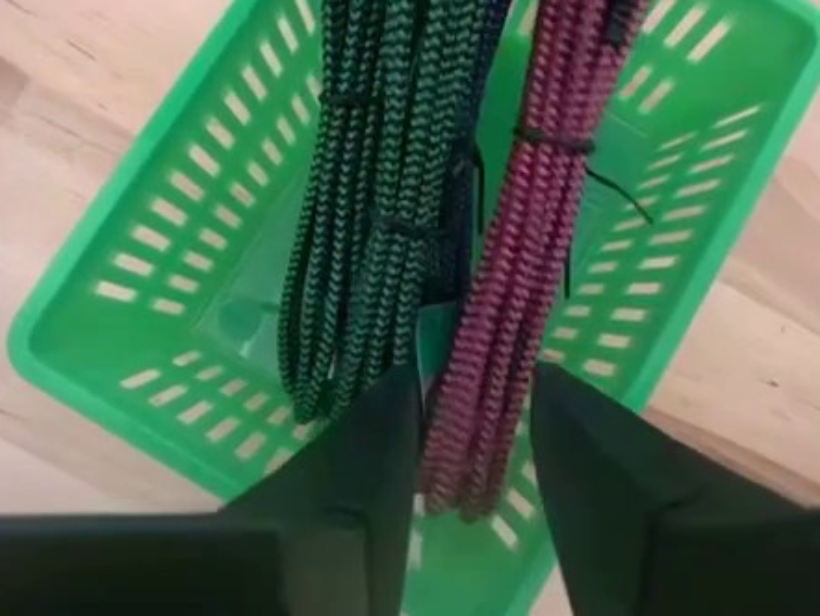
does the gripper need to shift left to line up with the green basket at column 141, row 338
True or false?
True.
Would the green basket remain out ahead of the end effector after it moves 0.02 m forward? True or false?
True.
